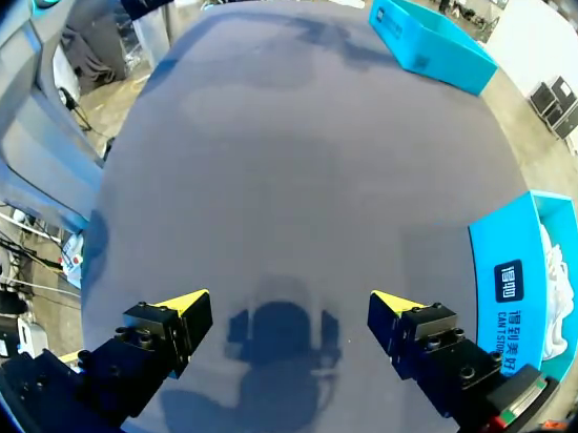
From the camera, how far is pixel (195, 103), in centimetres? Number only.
35.0

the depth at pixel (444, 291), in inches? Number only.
9.7

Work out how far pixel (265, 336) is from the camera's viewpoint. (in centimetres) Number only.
23.0

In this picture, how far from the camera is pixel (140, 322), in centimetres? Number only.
6.2

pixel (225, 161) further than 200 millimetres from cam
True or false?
True

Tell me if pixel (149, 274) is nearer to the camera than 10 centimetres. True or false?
False

